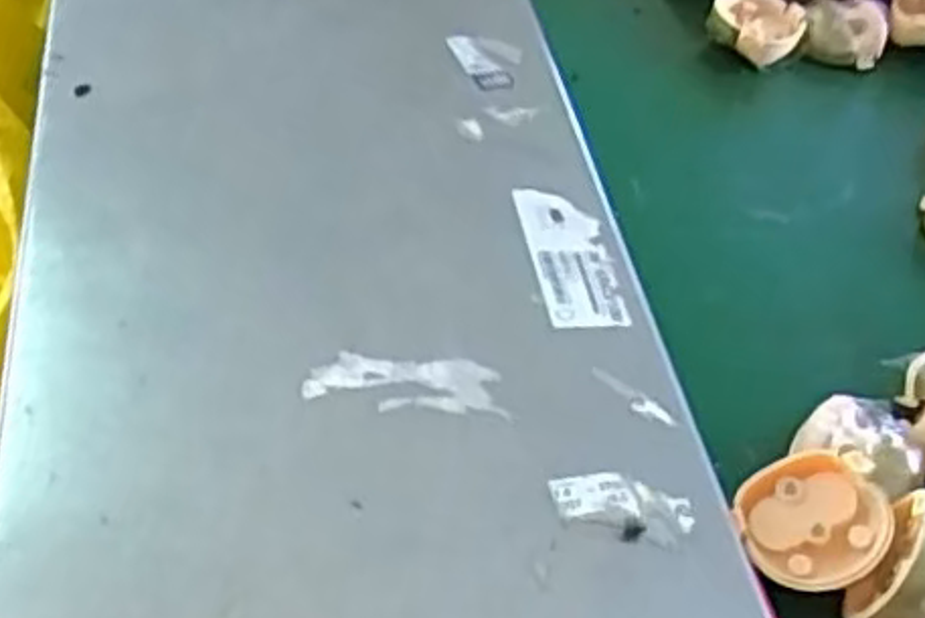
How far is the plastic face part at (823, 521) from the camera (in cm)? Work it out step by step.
Edge pixels: (733, 519), (895, 520)
Physical size ≈ 5.6 cm
Size in pixels = sqrt((895 - 733)^2 + (520 - 519)^2) = 162 px
Focal length ≈ 1140 px
Distance from the camera = focal length * physical size / size in pixels = 1140 * 5.6 / 162 = 39.4 cm
